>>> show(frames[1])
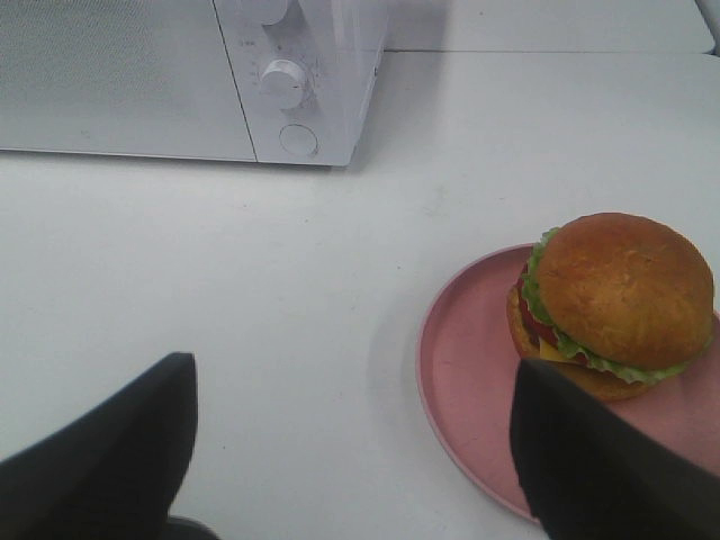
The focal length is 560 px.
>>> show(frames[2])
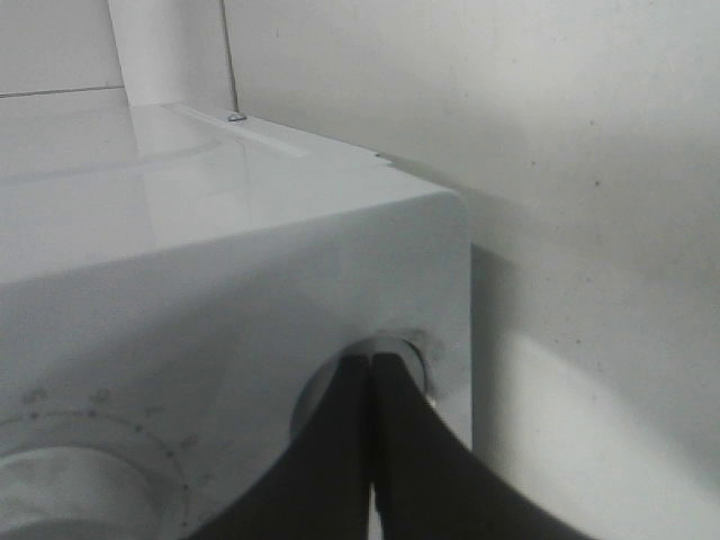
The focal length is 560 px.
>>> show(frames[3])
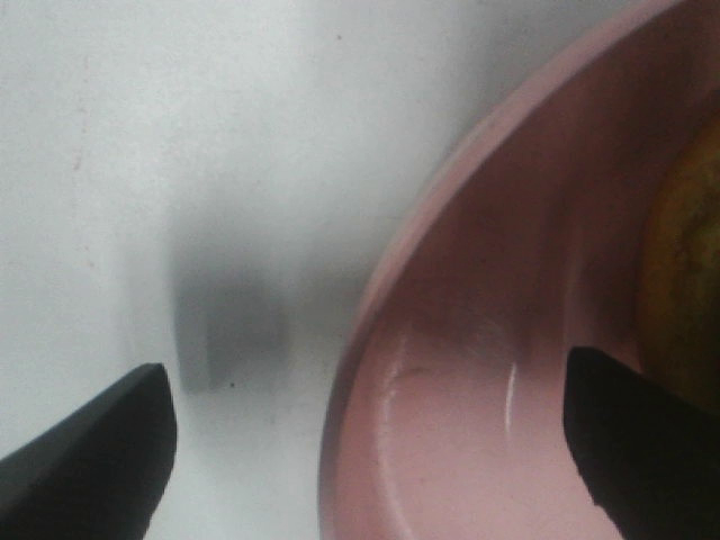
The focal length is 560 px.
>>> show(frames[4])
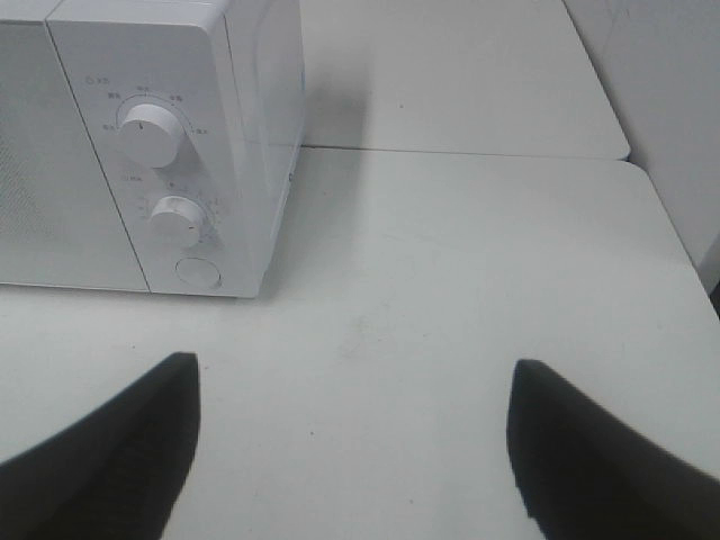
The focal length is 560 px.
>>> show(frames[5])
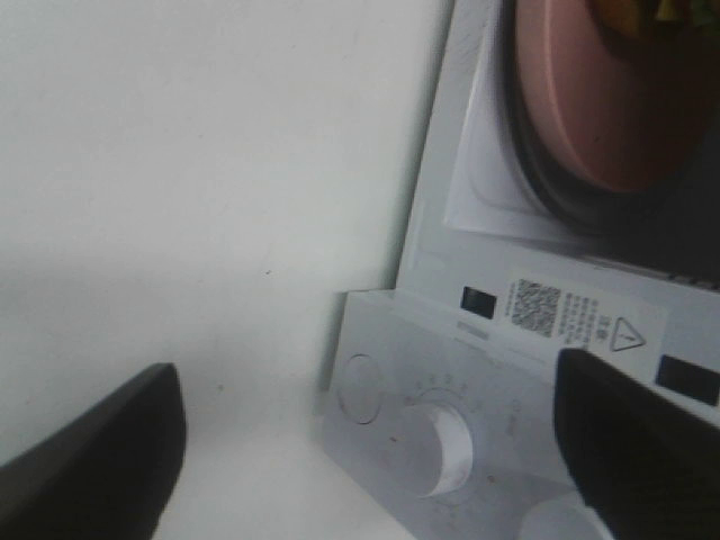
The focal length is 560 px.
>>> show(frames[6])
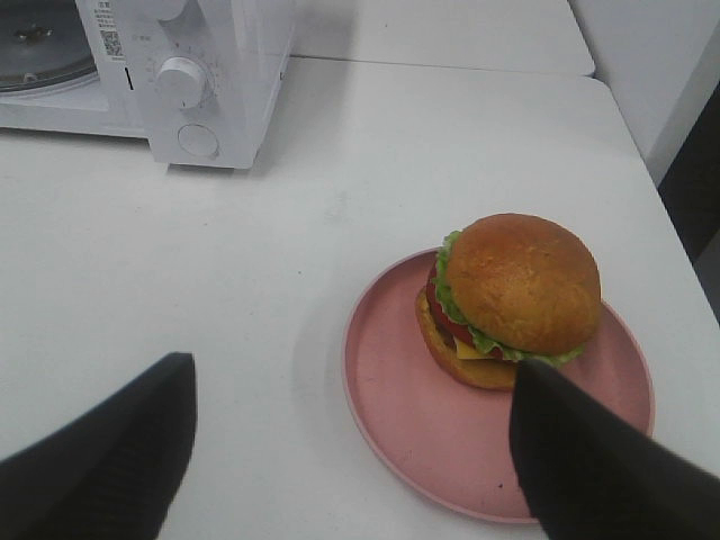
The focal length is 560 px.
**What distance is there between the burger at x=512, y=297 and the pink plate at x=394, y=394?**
10.6 centimeters.

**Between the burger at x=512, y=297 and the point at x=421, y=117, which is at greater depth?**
The point at x=421, y=117.

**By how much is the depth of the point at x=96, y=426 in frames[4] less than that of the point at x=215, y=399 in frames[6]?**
29.8 centimeters.

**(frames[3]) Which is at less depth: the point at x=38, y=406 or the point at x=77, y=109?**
The point at x=77, y=109.

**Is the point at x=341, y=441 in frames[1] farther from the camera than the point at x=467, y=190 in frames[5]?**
Yes.

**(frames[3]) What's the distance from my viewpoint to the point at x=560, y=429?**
12.0 centimeters.

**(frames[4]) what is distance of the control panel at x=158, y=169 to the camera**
38.4 centimeters.

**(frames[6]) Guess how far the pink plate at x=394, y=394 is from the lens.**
37.9 centimeters.

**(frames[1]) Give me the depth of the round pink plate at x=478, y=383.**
38.7 centimeters.

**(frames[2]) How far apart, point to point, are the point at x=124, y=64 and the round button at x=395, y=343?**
75.1 centimeters.

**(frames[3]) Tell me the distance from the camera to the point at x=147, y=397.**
11.1 centimeters.

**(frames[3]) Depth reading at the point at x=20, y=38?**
11.4 centimeters.

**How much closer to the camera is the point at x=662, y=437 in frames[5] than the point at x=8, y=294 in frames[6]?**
34.4 centimeters.

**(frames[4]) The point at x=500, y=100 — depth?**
70.7 centimeters.

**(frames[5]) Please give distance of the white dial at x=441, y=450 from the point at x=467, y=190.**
14.6 centimeters.

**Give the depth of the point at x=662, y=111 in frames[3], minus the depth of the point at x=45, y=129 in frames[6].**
-42.6 centimeters.

